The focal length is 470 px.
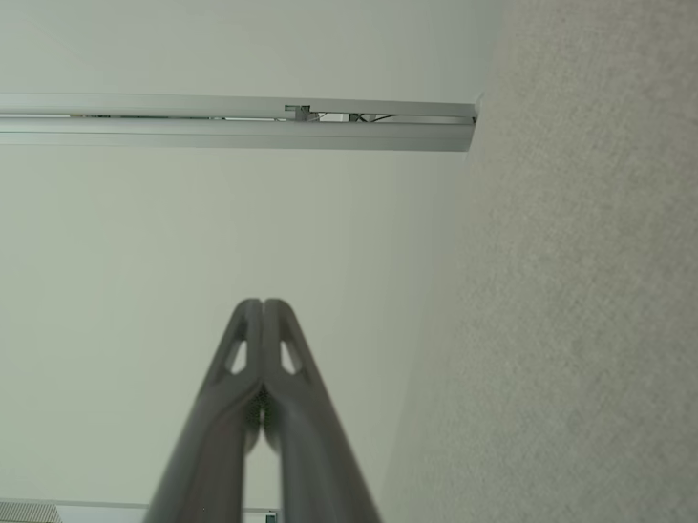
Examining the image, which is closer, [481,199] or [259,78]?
[481,199]

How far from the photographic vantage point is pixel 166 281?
76.4 cm

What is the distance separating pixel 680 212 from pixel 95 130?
0.665m

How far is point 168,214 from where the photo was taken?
2.292ft

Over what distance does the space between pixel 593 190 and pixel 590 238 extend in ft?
0.069

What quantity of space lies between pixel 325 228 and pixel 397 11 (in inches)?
12.03

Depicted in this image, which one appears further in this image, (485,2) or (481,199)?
(485,2)

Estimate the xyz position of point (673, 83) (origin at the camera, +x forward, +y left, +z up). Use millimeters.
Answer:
(186, -114, 63)

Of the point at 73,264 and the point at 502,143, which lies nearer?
the point at 502,143

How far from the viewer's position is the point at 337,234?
0.749 m

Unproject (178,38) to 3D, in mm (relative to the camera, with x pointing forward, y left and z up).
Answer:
(579, 219, 287)

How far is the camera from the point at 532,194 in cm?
27.8

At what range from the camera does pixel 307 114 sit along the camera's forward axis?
655 mm

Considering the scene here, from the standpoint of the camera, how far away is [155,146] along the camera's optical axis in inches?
25.28

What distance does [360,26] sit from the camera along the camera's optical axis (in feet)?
1.981

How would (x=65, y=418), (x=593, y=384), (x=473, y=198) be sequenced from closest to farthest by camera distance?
(x=593, y=384) → (x=473, y=198) → (x=65, y=418)

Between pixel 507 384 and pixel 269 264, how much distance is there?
20.92 inches

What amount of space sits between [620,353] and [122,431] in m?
1.030

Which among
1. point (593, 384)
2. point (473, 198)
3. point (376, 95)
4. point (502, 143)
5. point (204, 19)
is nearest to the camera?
point (593, 384)

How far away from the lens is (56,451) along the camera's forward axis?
970 millimetres

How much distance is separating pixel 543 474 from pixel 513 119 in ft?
0.670

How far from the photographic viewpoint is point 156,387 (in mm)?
897

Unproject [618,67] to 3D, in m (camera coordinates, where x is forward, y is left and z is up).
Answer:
(0.214, -0.109, 0.080)
